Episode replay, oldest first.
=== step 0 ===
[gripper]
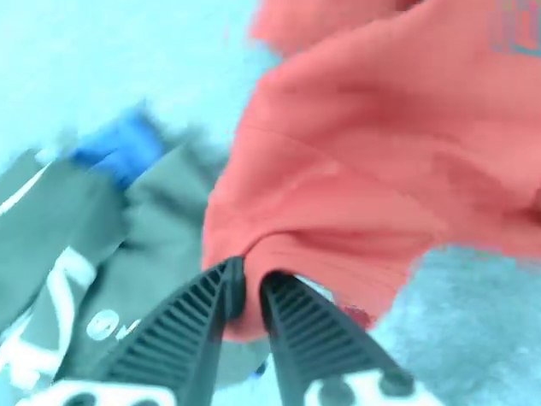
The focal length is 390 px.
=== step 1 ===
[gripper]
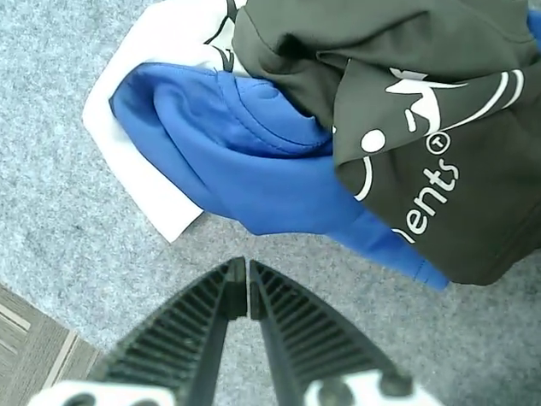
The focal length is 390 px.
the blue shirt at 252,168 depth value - 18.9 centimetres.
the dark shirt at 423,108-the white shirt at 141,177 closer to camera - The dark shirt.
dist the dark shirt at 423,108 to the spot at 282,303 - 11.3 centimetres.
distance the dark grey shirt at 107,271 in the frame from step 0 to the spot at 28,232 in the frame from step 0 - 4.0 centimetres.
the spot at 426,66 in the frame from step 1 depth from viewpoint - 17.6 centimetres.
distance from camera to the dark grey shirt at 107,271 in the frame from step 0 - 19.3 centimetres.
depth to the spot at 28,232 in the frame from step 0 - 18.5 centimetres.
